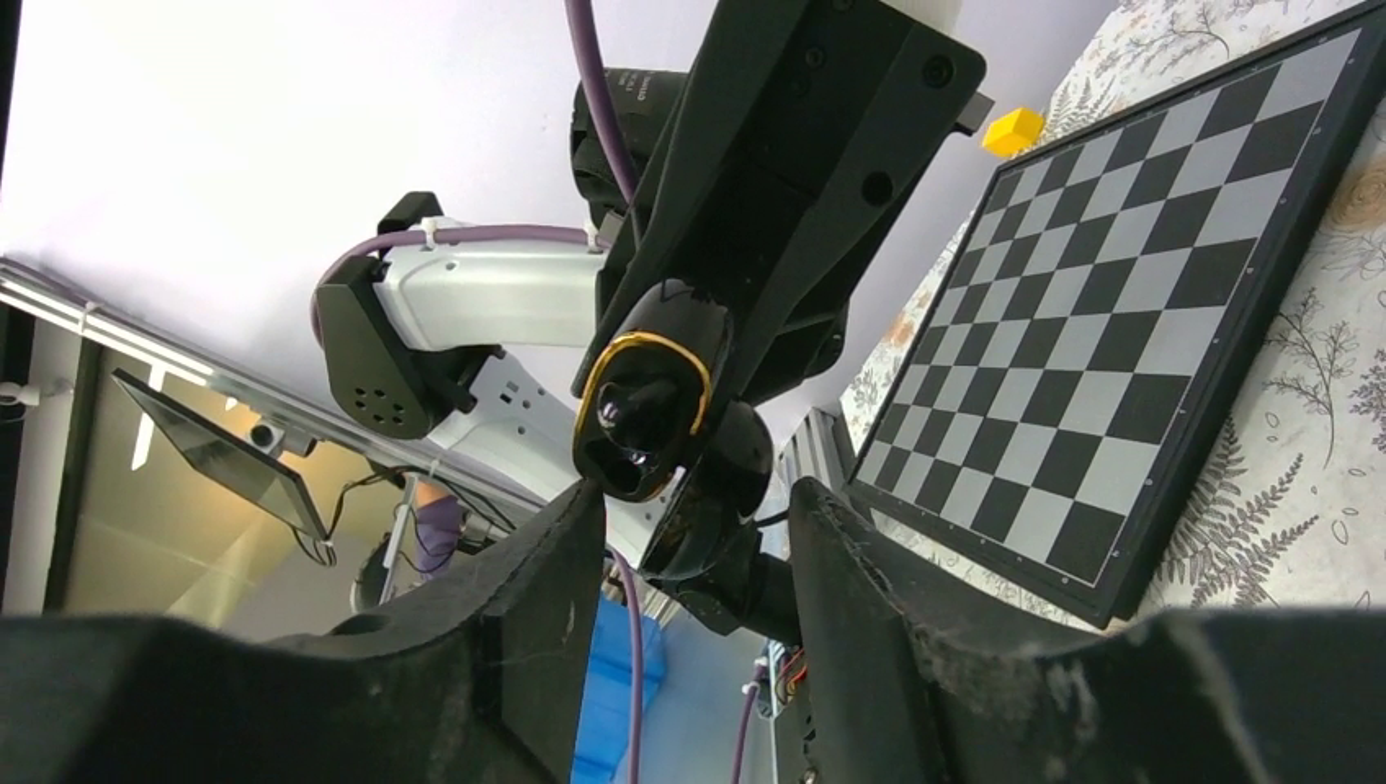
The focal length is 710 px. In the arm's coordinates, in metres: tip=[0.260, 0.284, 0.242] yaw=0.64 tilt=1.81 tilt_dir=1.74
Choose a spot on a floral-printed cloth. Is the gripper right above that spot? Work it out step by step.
Floral-printed cloth: pixel (1277, 543)
Spot straight below the gripper: (695, 486)
Offset right in the image ≈ 0.038 m
Offset up in the image ≈ 0.105 m, after correcting for the viewing angle (in raw pixels, the point is below the landing spot)
Image right, in the arm's axes = (cos(yaw), sin(yaw)) = (cos(0.64), sin(0.64)) = (0.802, 0.597)
Image up, in the arm's axes = (-sin(yaw), cos(yaw)) = (-0.597, 0.802)
Move = offset right × image right + offset up × image up = 0.038 × (0.802, 0.597) + 0.105 × (-0.597, 0.802) = (-0.032, 0.107) m
New position = tip + move = (0.260, 0.284) + (-0.032, 0.107) = (0.228, 0.391) m
Distance to move = √((-0.032)² + 0.107²) = 0.112 m
Lined up (within 0.02 m)? 0.112 ≥ 0.02, so no
